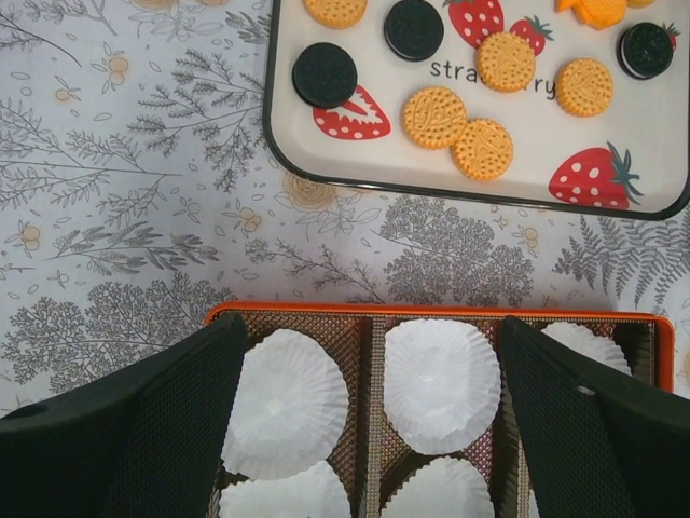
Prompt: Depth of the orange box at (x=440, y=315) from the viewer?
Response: about 32.2 centimeters

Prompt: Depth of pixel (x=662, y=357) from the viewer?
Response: about 31.3 centimeters

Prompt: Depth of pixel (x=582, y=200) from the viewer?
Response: about 36.0 centimeters

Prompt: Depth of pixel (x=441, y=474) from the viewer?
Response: about 32.5 centimeters

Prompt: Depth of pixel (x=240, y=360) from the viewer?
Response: about 14.4 centimeters

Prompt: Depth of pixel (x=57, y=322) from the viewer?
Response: about 32.4 centimeters

